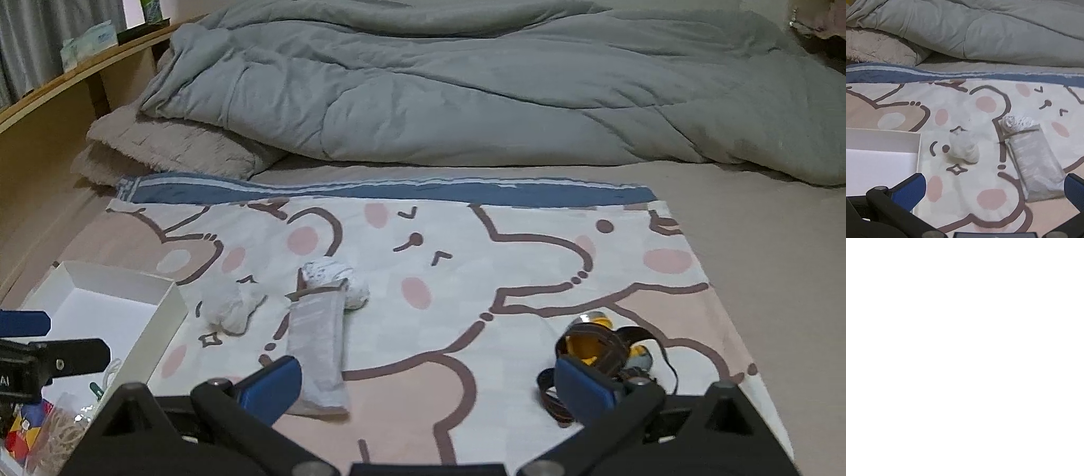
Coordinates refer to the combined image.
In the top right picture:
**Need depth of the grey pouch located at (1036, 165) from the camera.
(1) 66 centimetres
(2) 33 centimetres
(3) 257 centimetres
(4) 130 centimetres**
2

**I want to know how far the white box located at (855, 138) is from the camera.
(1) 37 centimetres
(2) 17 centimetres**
1

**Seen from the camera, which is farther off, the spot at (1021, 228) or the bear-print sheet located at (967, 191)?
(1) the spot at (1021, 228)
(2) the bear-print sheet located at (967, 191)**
2

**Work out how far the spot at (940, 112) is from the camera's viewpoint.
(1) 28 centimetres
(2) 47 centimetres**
2

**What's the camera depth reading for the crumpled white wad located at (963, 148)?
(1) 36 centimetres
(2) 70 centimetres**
1

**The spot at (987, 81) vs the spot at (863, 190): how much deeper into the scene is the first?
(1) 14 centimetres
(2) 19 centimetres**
2

